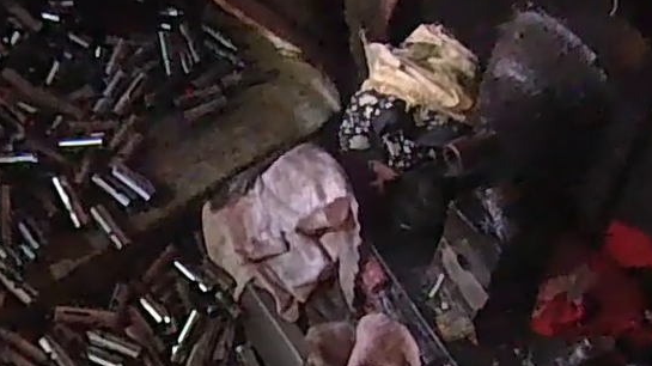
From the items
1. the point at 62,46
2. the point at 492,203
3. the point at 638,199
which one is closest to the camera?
the point at 638,199

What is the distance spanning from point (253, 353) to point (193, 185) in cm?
12.4

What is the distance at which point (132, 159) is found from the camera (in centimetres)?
48.9

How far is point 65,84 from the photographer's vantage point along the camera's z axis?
514mm

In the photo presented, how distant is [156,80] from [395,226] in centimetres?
22.3

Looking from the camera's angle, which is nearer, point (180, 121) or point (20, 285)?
point (20, 285)

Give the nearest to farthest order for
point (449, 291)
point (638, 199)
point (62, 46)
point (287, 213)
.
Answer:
point (638, 199), point (449, 291), point (287, 213), point (62, 46)

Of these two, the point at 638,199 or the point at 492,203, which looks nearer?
the point at 638,199

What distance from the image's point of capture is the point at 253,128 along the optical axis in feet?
1.71

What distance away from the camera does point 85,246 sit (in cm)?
45.1

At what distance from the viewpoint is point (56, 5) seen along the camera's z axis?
516mm

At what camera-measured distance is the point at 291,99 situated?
0.54 m

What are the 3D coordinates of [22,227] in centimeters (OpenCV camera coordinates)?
(-19.3, 2.9, 43.8)

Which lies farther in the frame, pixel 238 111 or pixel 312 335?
pixel 238 111

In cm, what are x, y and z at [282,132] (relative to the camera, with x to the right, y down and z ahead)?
(-3.2, -3.8, 51.9)

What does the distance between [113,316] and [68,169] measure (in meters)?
0.10

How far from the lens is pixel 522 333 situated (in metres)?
0.40

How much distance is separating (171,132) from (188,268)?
0.337 feet

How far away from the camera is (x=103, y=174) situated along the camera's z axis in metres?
0.47

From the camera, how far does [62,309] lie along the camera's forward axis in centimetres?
43.9

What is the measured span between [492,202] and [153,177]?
0.789 feet

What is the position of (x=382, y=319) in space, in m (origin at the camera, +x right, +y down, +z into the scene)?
(0.034, 0.083, 0.415)
